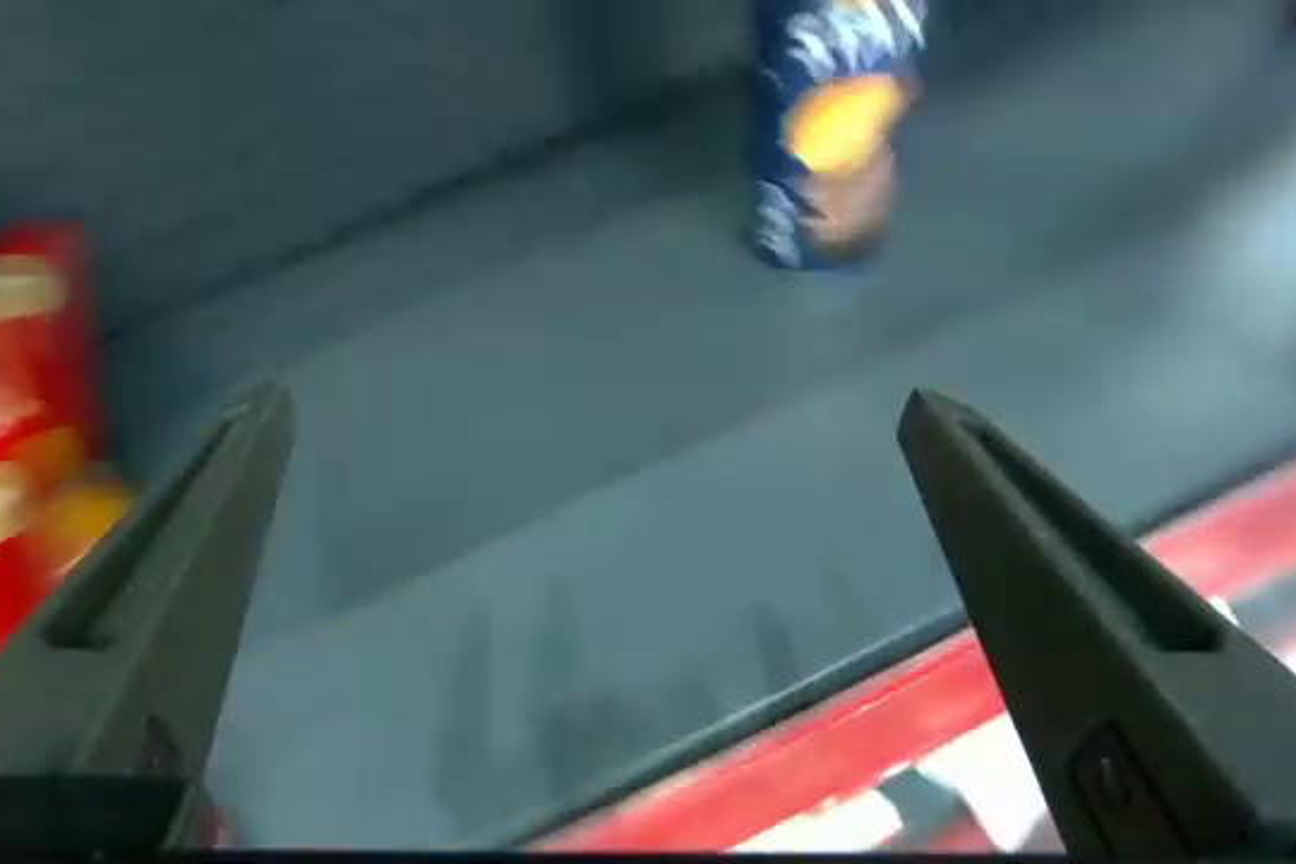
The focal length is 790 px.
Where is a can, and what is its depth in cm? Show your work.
Position in the image: (841, 46)
Edge pixels: (757, 134), (891, 134)
Size in the image = 891 − 757 = 134 px
Physical size ≈ 5.7 cm
Depth = focal length × physical size / size in the image = 790 × 5.7 / 134 = 33.6 cm
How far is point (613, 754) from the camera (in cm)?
26.8
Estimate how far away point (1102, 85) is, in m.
0.47
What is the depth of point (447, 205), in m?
0.42
